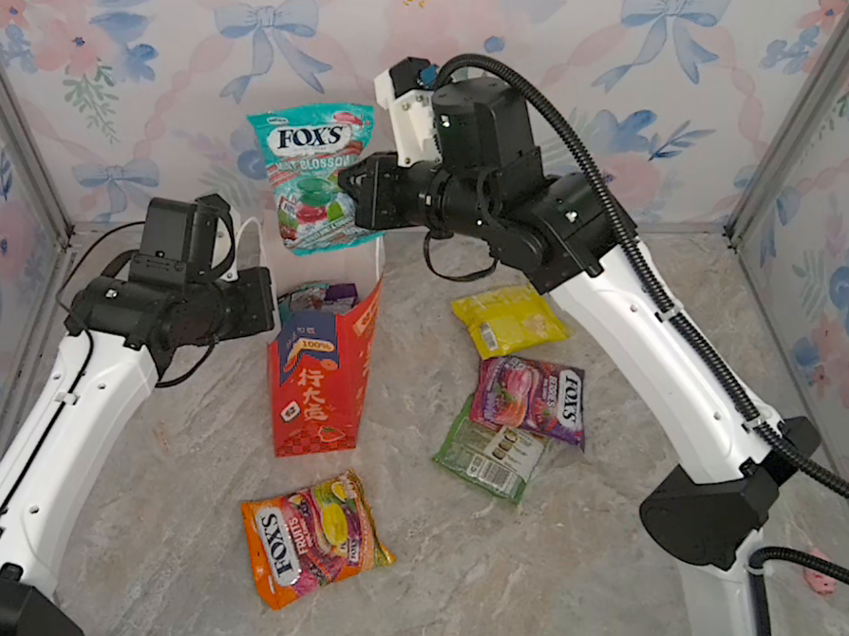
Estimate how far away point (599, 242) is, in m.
0.505
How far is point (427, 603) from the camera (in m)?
0.840
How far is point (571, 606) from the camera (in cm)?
84.0
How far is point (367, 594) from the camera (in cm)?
84.8
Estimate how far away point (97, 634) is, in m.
0.819
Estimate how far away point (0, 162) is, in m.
1.088
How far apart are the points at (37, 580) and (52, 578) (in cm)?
2.5
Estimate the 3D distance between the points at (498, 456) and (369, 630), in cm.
27.9
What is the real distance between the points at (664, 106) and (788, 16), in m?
0.192
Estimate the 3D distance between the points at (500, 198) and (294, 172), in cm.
28.0
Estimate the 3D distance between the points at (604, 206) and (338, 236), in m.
0.323
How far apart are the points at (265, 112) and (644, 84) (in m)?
0.624
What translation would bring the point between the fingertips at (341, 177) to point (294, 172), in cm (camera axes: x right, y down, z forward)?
-4.9, -1.1, 3.1
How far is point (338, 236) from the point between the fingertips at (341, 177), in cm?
7.0
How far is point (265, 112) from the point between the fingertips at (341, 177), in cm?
11.1
